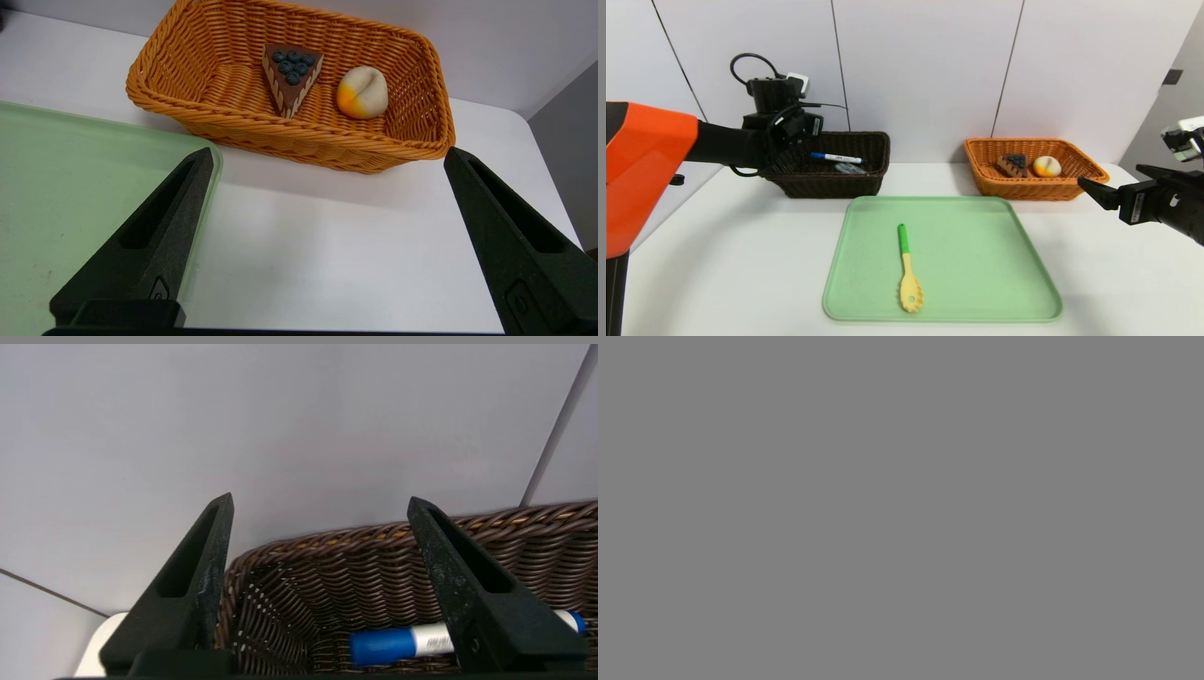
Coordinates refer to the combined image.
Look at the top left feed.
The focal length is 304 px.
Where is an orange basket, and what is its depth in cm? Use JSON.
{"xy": [289, 135], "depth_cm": 25.3}
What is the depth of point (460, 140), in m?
0.403
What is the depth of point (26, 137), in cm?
30.2
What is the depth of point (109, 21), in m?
0.403
